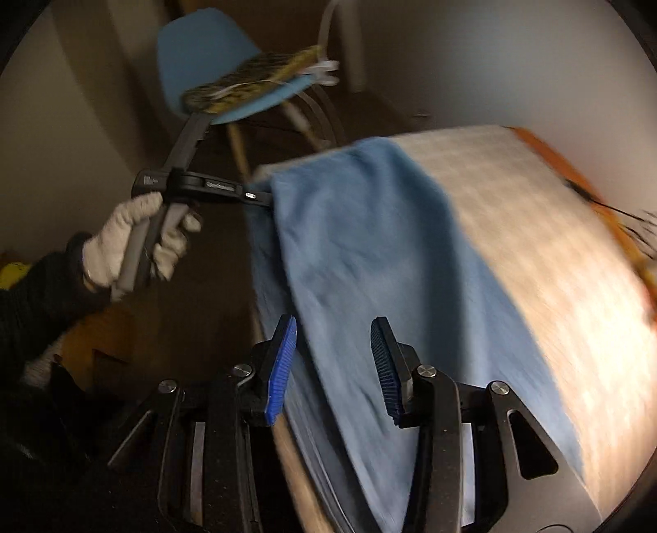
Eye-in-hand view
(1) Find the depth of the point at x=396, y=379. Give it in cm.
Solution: It's about 7.6 cm away.
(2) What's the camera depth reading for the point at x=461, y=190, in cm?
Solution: That's 30.7 cm.
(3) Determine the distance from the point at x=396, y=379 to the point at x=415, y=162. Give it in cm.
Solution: roughly 34.7 cm
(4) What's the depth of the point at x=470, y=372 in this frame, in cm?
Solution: Roughly 18.3 cm from the viewpoint.
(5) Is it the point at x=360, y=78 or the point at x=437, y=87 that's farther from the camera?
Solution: the point at x=360, y=78
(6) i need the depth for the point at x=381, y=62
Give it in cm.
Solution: Estimated at 103.6 cm.
